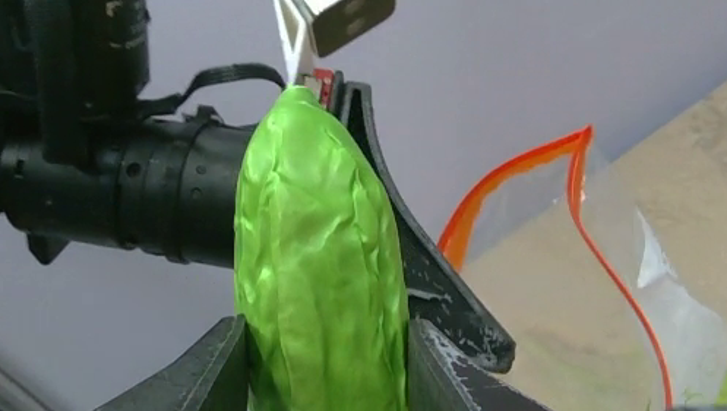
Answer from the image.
the spot at (319, 148) camera depth: 14.6 centimeters
measured depth of the spot at (123, 264): 62.3 centimeters
sensor-to-spot at (340, 290) distance: 13.7 centimeters
the spot at (46, 231) camera depth: 25.0 centimeters
which farther the spot at (460, 149) vs the spot at (221, 193): The spot at (460, 149)
camera range to the spot at (49, 258): 26.9 centimeters
